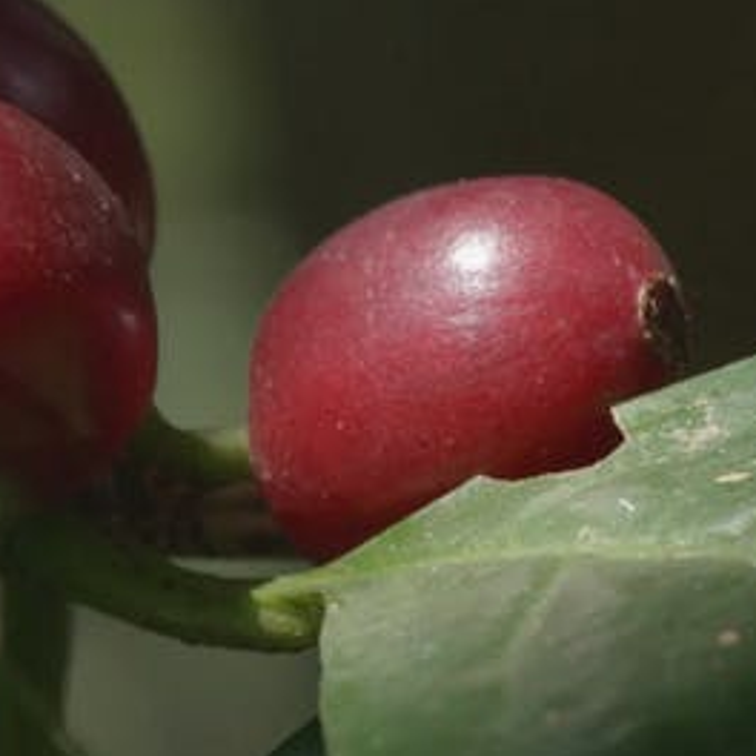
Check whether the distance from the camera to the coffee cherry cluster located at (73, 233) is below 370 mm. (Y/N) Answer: Y
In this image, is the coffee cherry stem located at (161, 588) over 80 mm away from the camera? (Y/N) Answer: Y
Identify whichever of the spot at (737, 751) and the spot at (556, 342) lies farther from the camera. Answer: the spot at (556, 342)
